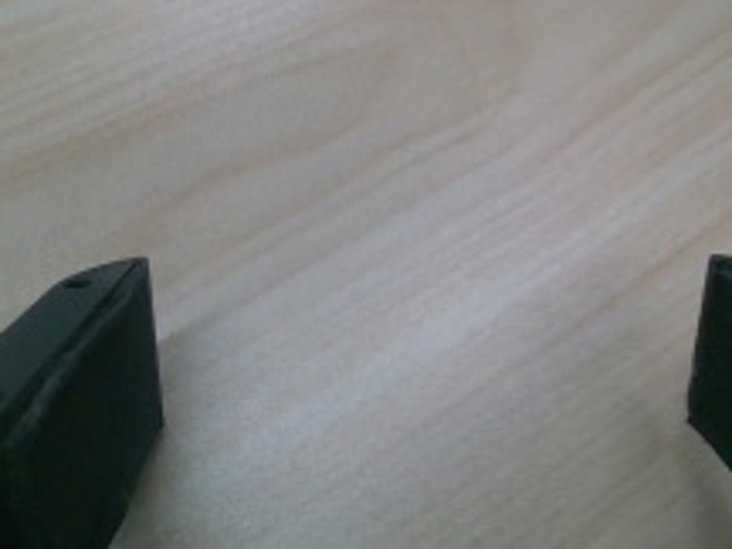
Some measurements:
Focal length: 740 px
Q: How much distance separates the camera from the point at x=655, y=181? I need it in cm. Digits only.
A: 13.4
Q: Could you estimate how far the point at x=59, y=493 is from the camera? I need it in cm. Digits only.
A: 6.8
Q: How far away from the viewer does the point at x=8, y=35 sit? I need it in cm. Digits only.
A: 13.6
